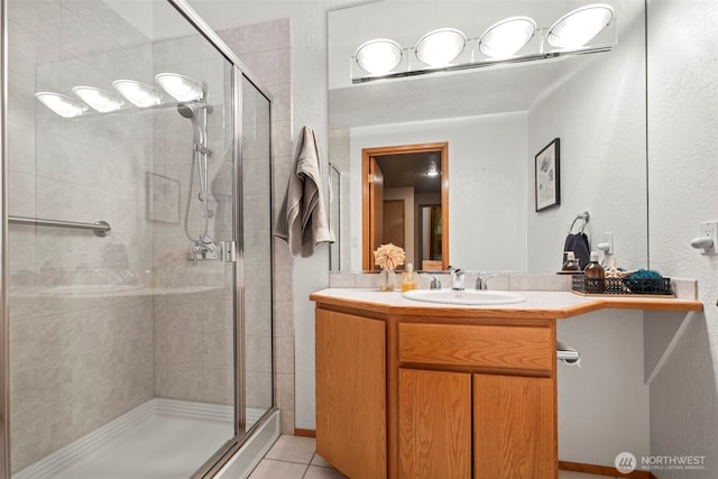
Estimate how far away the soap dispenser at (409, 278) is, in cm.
161.0
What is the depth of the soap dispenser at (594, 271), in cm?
136.0
